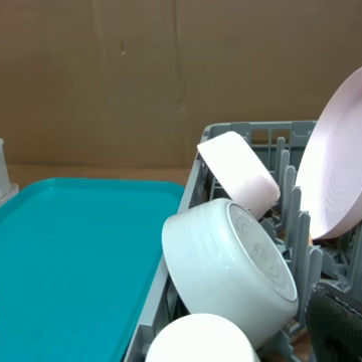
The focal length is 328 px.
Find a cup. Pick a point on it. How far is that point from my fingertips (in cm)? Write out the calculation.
Where the fingertips would meet: at (147, 299), depth ≈ 9.5 cm
Cup: at (197, 342), depth ≈ 16.4 cm
Forward = object depth - fingertip depth = 16.4 - 9.5 = 6.9 cm
Right of the fingertips ≈ 2.5 cm
Down from the fingertips ≈ 4.7 cm
Distance = √(forward² + right² + down²) = √(6.9² + 2.5² + 4.7²) = 8.7 cm
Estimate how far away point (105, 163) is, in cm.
70.9
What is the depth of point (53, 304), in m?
0.348
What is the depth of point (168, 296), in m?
0.226
